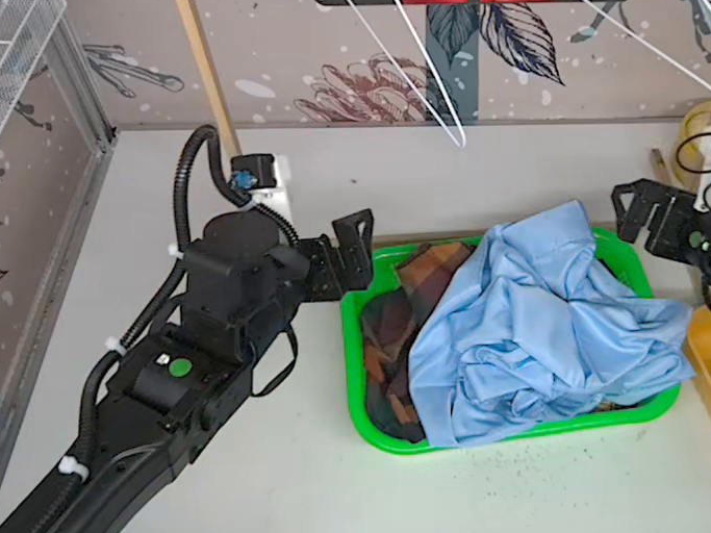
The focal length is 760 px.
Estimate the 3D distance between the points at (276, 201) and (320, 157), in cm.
62.4
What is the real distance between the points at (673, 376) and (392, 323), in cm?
33.0
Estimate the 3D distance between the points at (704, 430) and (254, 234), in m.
0.629
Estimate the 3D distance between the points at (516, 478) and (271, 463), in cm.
29.0
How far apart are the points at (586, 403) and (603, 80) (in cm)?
58.6
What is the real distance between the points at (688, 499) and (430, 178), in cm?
55.9
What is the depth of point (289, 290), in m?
0.646
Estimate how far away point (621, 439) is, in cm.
90.2
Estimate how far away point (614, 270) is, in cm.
96.1
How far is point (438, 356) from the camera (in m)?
0.864
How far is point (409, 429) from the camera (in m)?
0.805
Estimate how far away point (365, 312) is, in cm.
93.5
